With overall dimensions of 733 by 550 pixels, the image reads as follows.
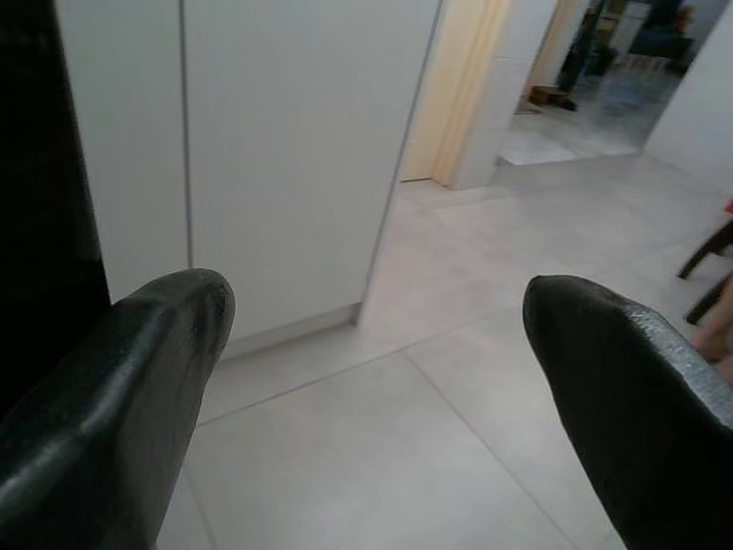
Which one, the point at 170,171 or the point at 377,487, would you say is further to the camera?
the point at 377,487

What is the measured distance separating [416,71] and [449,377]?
0.67m

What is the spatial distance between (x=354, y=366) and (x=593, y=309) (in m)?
1.01

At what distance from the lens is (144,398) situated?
0.06 m

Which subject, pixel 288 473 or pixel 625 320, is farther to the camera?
pixel 288 473

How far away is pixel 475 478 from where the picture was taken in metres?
0.89

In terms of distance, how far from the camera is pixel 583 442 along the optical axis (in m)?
0.08

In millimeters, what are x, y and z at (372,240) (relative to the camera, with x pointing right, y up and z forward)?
(14, 64, 1002)

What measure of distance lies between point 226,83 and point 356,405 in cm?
66.3

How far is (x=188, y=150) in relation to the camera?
26.28 inches

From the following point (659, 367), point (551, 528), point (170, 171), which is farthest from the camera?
point (551, 528)

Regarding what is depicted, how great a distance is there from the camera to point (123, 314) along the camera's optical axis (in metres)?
0.07

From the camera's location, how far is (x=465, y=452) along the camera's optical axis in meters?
0.93

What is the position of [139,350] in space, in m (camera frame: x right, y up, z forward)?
(-0.031, -0.011, 0.064)

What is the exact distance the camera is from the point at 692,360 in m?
0.06

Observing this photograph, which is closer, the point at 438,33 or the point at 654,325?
the point at 654,325

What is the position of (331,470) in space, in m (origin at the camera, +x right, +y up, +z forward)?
(-0.065, -0.374, 0.859)

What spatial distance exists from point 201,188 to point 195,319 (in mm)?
686

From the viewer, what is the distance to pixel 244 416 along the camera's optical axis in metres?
0.92

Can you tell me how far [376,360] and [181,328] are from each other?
1036 millimetres

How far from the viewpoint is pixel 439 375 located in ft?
3.54

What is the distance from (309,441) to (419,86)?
69.6cm

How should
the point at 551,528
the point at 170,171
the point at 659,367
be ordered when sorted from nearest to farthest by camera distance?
the point at 659,367, the point at 170,171, the point at 551,528
